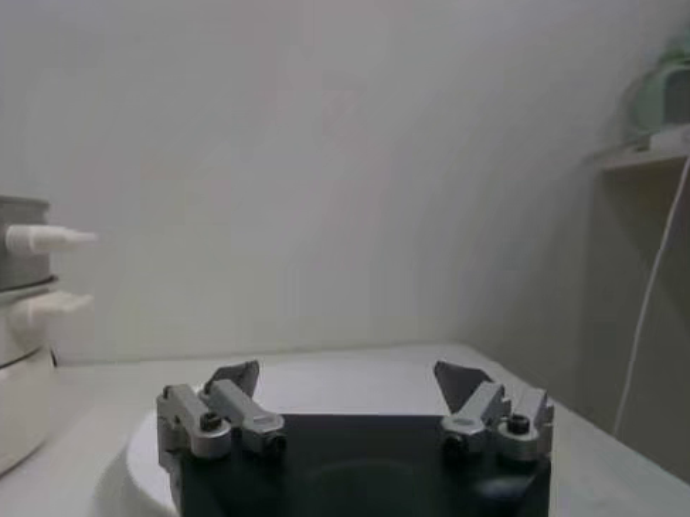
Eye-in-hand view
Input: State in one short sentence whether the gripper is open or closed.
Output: The gripper is open.
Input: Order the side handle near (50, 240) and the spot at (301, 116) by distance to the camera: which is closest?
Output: the side handle near (50, 240)
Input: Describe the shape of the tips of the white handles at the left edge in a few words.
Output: tapered and narrow
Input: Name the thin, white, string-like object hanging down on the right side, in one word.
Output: Cable
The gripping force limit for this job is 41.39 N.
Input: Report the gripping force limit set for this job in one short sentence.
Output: The gripping force limit is 41.39 N.
